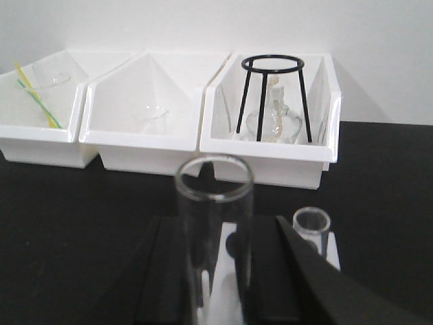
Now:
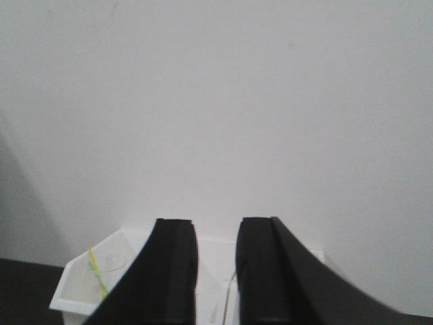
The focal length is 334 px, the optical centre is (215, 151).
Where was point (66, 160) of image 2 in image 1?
out of view
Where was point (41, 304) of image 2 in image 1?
out of view
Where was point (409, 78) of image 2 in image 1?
out of view
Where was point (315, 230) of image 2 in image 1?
[320, 25]
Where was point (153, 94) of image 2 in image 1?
out of view
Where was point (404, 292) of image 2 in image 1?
[427, 97]
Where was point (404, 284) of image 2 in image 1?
[429, 87]
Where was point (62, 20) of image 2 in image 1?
out of view
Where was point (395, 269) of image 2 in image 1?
[421, 68]
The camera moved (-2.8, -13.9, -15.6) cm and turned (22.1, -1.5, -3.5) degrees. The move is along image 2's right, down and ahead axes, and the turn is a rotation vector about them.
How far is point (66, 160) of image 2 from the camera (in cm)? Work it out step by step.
In image 1: out of view, so can't triangulate
Depth ≈ 83.0 cm
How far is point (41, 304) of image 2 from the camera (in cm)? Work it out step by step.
In image 1: out of view, so can't triangulate
Depth ≈ 69.4 cm
